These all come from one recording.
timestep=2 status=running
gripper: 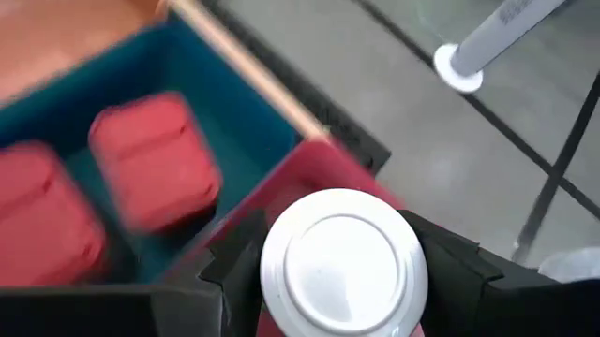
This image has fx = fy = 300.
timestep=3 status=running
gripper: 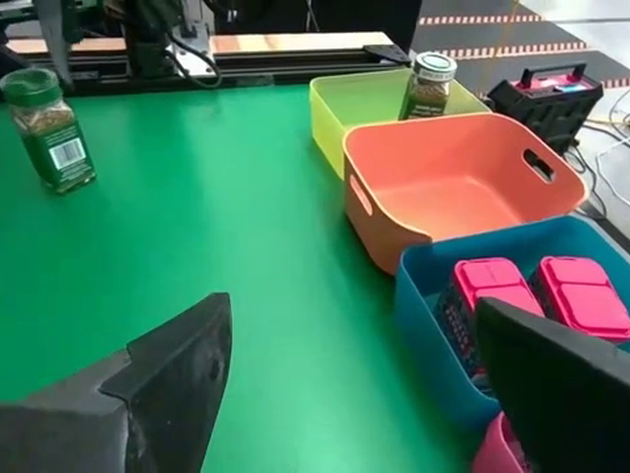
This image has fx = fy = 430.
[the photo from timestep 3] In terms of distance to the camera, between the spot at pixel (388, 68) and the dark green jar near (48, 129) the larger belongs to the spot at pixel (388, 68).
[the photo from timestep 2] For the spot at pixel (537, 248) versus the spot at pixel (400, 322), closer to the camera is the spot at pixel (400, 322).
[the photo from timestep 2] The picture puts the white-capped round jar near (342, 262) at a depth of 8cm.
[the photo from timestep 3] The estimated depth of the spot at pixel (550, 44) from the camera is 350cm.
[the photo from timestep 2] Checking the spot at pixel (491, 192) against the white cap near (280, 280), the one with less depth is the white cap near (280, 280).
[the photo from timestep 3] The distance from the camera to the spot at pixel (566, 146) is 210cm.
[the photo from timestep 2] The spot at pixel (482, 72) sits 162cm from the camera.
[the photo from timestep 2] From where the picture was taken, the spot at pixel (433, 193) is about 130cm away.
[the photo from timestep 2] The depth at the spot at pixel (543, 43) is 185cm.
